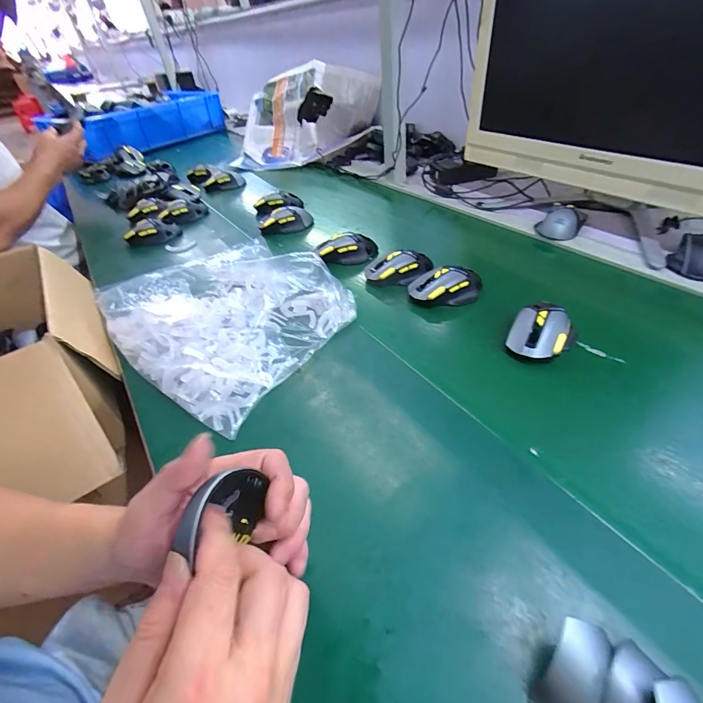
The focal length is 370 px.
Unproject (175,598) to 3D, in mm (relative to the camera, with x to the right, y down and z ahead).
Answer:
(-85, 119, 179)

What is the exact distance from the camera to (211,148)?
155.8 centimetres

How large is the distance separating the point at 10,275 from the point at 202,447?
765 mm

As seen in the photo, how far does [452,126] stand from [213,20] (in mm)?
1846

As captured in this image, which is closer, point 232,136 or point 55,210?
point 55,210

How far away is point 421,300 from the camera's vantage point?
1.797 feet

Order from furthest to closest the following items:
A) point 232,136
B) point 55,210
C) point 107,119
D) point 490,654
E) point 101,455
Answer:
point 232,136
point 107,119
point 55,210
point 101,455
point 490,654

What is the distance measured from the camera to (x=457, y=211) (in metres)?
0.808

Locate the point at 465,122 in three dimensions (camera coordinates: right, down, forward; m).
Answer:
(0.383, -0.768, 1.242)

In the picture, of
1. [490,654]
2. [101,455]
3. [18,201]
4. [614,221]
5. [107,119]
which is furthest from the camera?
[107,119]

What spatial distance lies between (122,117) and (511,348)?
172.2 centimetres

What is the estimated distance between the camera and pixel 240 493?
0.249 metres

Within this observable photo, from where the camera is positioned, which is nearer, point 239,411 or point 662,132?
point 239,411

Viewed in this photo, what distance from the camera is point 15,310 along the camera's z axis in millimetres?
686

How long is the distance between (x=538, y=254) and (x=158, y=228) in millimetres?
777

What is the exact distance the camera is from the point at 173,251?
77.2 centimetres

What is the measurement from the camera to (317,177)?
1.083 m

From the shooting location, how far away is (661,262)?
1.839ft

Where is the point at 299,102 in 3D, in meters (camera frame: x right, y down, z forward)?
(-0.169, -0.812, 1.204)

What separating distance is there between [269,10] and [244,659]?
2424 millimetres

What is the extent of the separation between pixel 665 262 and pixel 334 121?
1.032 metres

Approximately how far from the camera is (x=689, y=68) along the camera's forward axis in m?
0.715

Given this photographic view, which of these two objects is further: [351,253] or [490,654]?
[351,253]
